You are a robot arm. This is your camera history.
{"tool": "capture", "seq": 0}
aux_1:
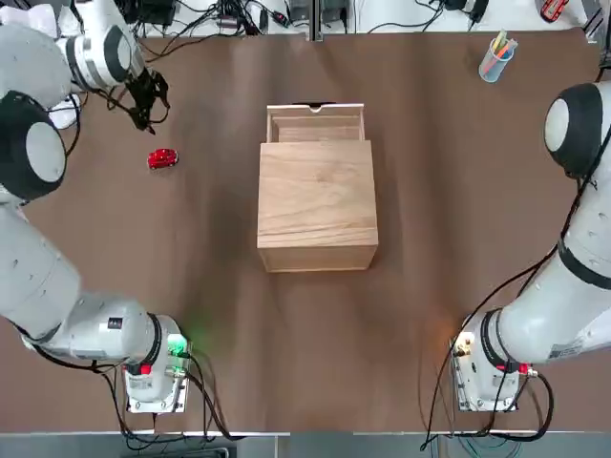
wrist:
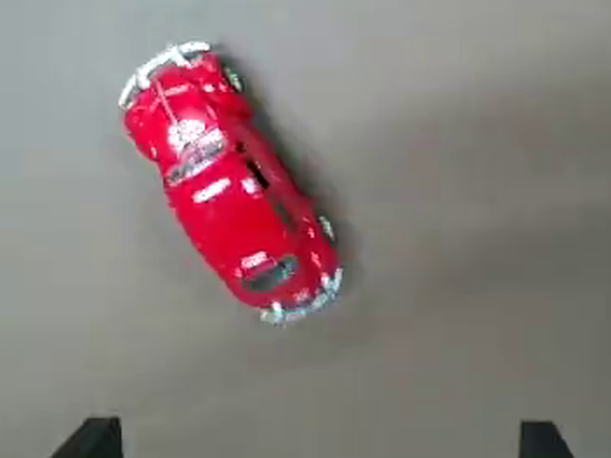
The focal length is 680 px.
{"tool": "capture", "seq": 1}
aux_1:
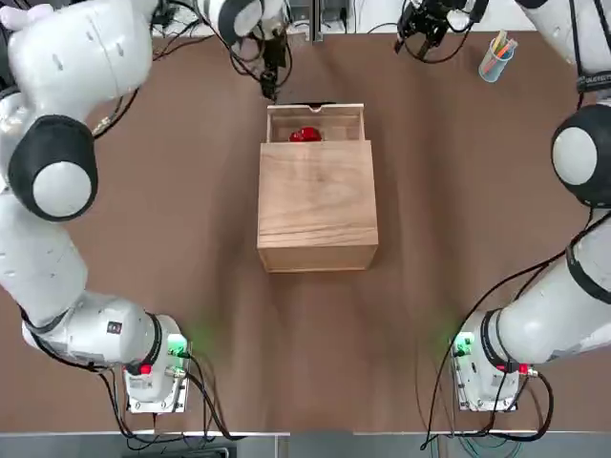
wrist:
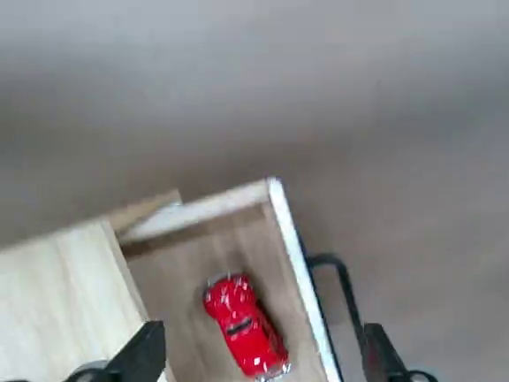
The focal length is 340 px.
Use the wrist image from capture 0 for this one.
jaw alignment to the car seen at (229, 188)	1.6 inches to the left and 1.9 inches up.
